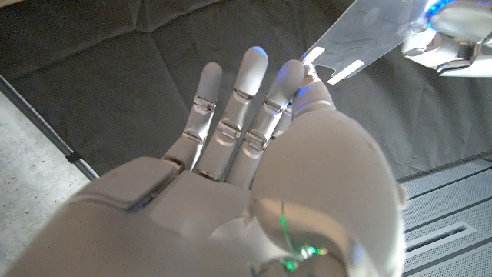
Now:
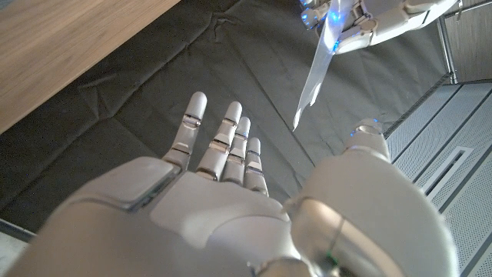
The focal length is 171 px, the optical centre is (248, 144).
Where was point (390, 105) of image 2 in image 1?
[425, 153]
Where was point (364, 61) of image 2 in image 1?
[423, 94]
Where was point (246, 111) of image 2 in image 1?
[283, 91]
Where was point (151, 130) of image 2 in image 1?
[184, 66]
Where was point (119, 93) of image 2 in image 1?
[165, 9]
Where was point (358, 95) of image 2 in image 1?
[400, 127]
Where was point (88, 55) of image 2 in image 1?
out of view
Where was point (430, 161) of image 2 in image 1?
[428, 221]
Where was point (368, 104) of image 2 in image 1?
[405, 141]
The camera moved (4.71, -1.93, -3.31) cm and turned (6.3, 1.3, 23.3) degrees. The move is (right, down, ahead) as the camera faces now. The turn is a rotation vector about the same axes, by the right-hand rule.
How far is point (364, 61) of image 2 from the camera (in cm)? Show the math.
Match in image 1: (423, 94)
Lens distortion: small, but non-square pixels can throw off triangulation
Estimated depth ≈ 67.4 cm
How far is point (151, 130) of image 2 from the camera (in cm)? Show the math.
Match in image 1: (184, 66)
Lens distortion: small, but non-square pixels can throw off triangulation
Estimated depth ≈ 48.2 cm
